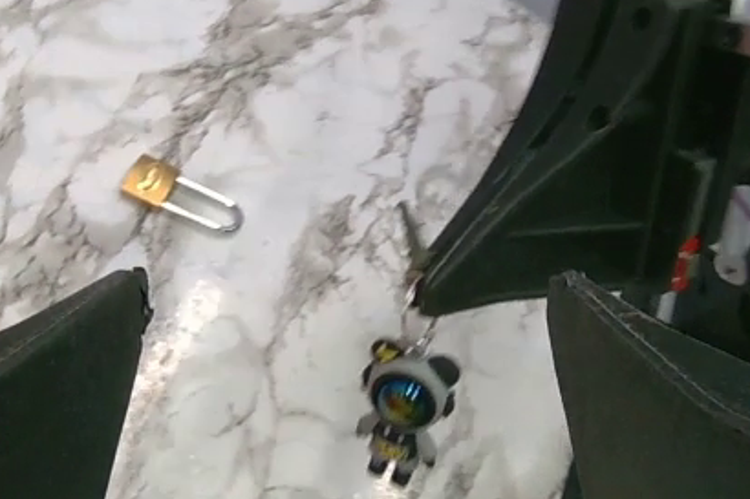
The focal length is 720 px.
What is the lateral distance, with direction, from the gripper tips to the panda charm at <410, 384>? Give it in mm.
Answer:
Right: 17 millimeters.
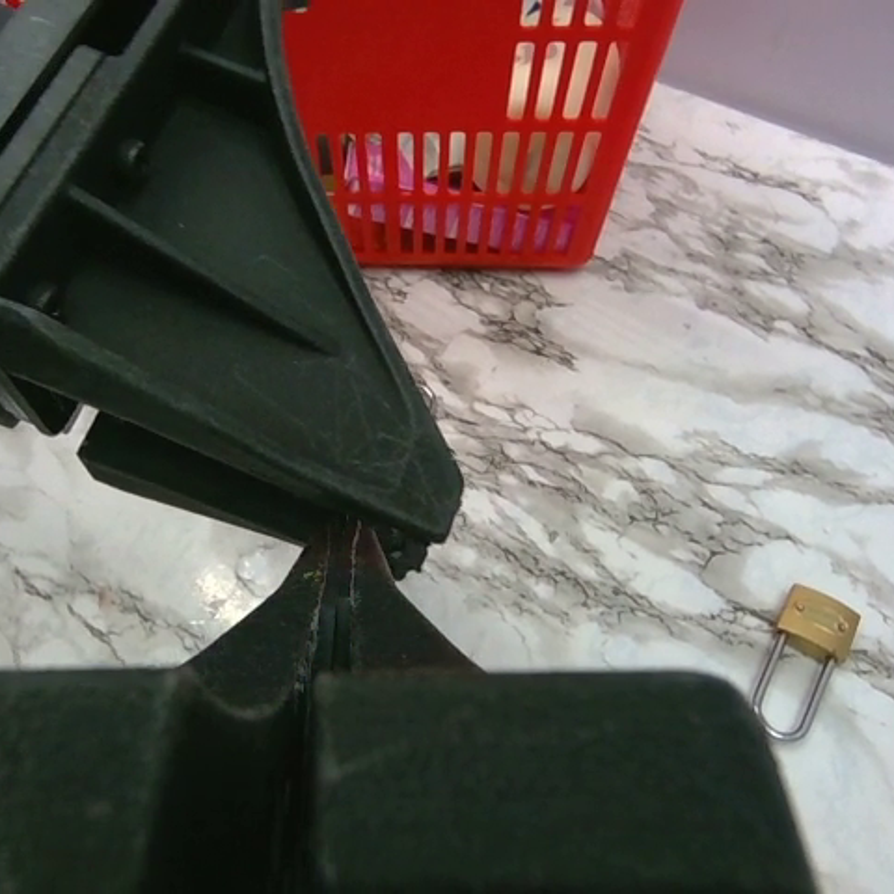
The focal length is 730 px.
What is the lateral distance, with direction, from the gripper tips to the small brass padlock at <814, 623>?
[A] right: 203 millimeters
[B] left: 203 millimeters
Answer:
[A]
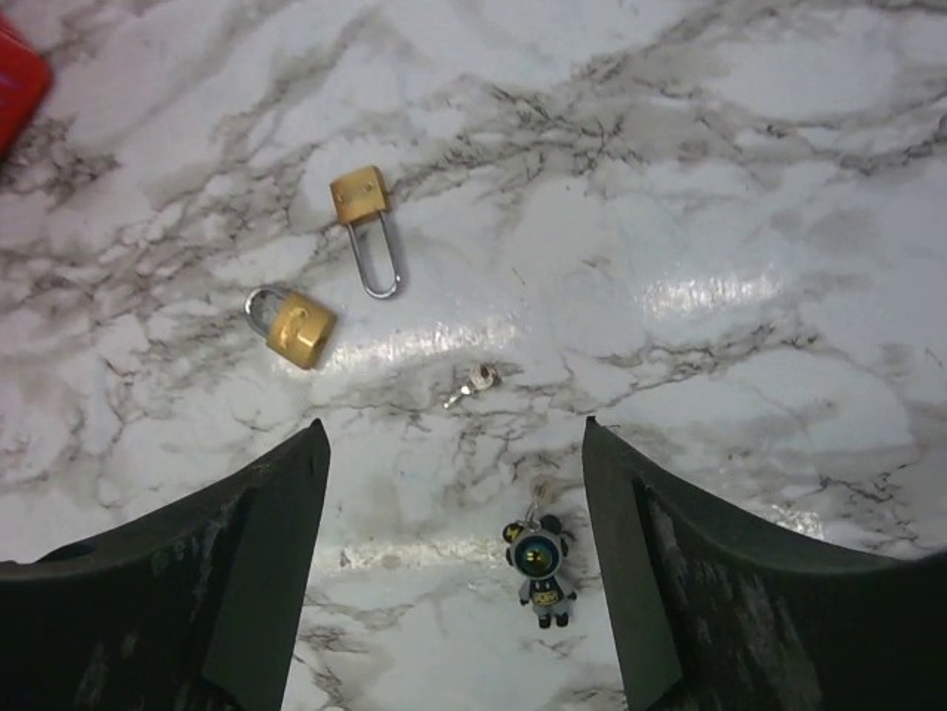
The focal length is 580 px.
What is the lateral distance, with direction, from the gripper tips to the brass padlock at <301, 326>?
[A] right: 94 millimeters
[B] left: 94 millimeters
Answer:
[B]
